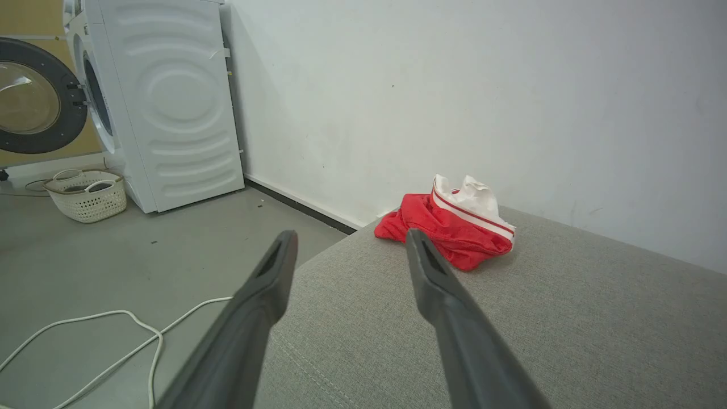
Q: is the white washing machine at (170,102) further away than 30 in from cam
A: Yes
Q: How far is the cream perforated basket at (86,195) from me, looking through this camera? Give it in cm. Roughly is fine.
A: 117 cm
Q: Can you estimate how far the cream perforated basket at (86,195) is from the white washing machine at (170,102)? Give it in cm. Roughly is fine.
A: 55 cm
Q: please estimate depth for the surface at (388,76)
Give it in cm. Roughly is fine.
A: 83 cm
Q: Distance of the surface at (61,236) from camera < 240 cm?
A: Yes
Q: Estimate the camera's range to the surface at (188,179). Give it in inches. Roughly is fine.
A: 53 in
